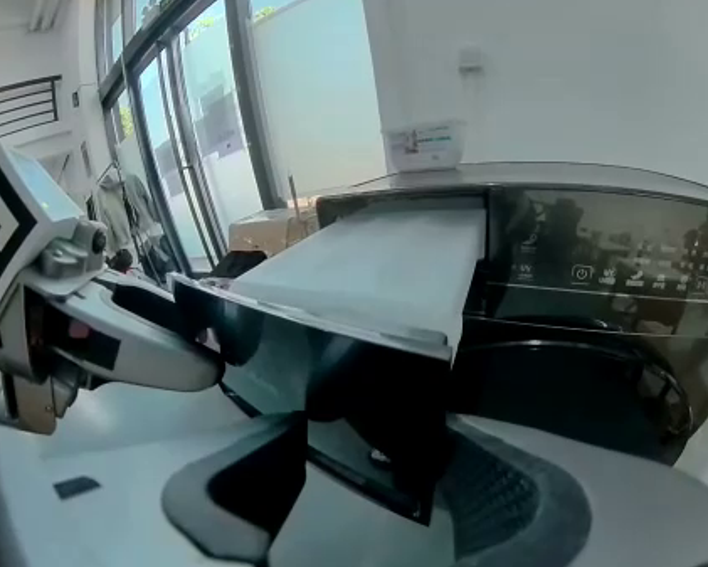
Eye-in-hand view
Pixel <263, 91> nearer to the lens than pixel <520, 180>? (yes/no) no
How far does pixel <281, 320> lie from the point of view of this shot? 10.0 cm
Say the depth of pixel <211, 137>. 168.5 cm
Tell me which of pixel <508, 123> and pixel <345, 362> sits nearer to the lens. pixel <345, 362>
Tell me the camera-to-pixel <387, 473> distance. 9.3 cm
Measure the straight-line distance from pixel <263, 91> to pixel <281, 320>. 183.5 cm
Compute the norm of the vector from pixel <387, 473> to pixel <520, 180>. 23.4 cm
